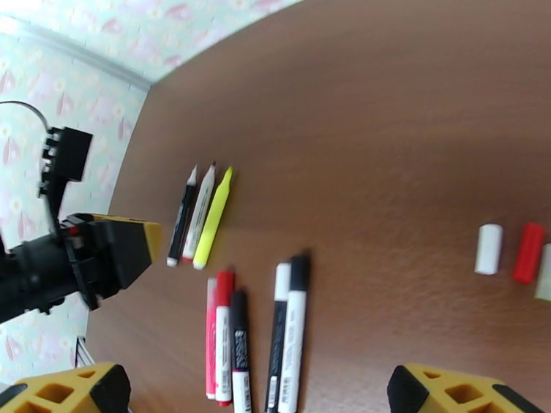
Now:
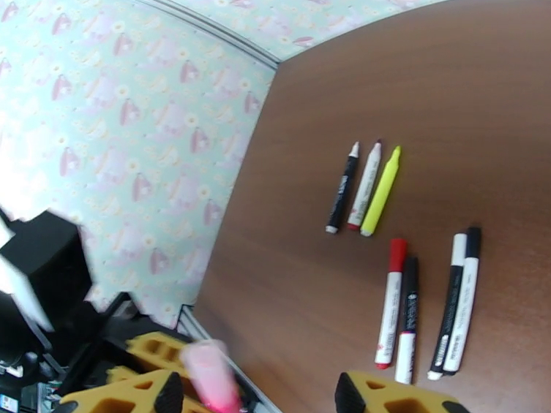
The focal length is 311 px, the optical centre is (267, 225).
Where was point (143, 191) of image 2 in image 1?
[27, 230]
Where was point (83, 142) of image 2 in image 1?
out of view
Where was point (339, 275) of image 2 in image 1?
[181, 309]
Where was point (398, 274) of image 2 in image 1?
[226, 309]
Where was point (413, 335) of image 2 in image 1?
[245, 374]
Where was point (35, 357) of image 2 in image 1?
out of view
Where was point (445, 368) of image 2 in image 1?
[280, 410]
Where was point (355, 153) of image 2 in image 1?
[193, 179]
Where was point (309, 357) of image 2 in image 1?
[169, 390]
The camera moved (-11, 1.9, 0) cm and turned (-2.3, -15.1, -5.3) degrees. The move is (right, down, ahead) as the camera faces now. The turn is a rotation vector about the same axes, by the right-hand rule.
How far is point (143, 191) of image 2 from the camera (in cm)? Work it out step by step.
Match in image 1: (27, 230)
Lens distortion: too large to triangulate
Depth by eye ≈ 69.2 cm
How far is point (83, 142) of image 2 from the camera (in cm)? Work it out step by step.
Match in image 1: out of view, so can't triangulate
Depth by eye ≈ 59.8 cm
